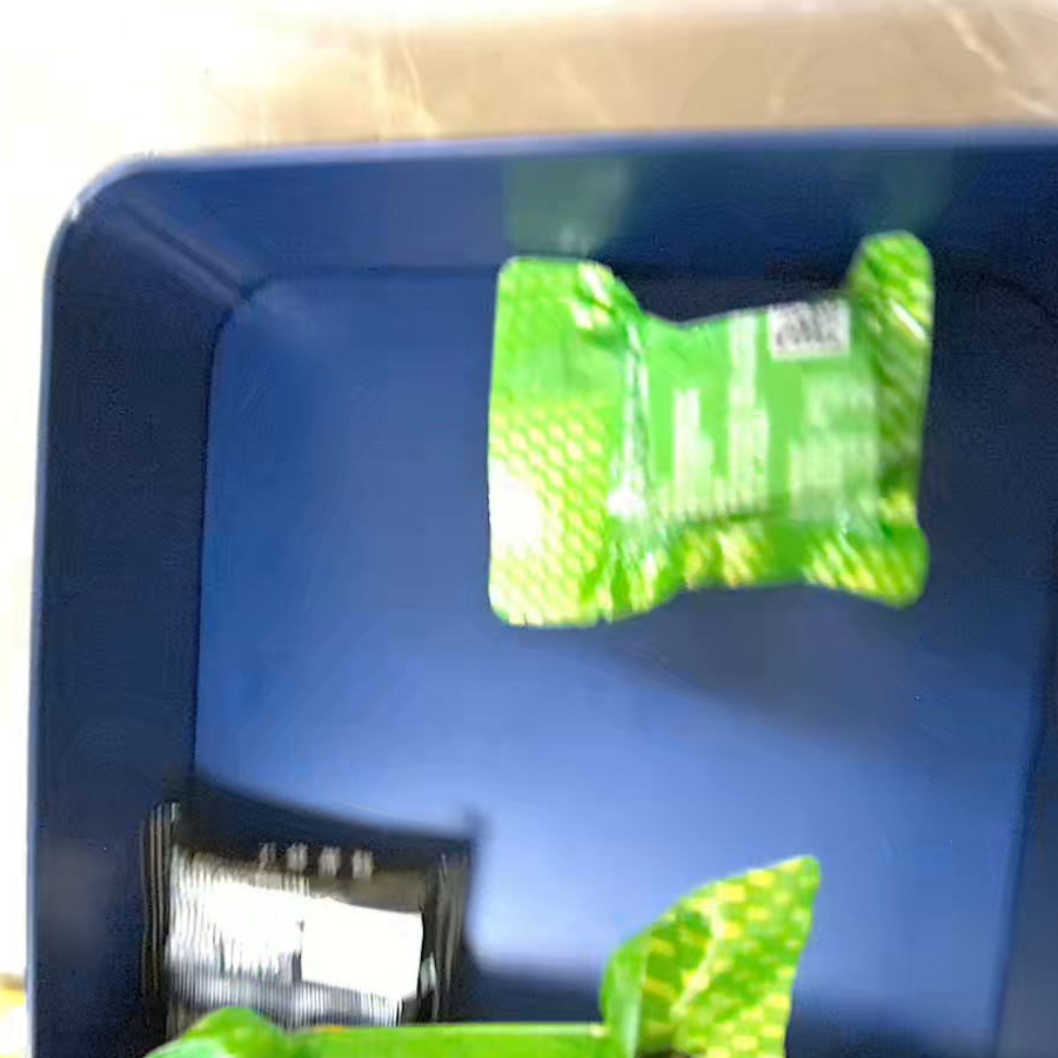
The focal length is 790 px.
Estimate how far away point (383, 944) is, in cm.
17.7
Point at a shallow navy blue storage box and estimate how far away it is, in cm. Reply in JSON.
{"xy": [978, 745], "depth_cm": 16.2}
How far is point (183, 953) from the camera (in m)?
0.18
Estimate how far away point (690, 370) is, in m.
0.16
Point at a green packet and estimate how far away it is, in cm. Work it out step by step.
Position in the image: (696, 452)
Edges: (489, 444), (923, 417)
Size in pixels = sqrt((923 - 489)^2 + (444 - 417)^2) = 435 px
Actual size: about 8.4 cm
Depth = focal length * actual size / size in pixels = 790 * 8.4 / 435 = 15.3 cm
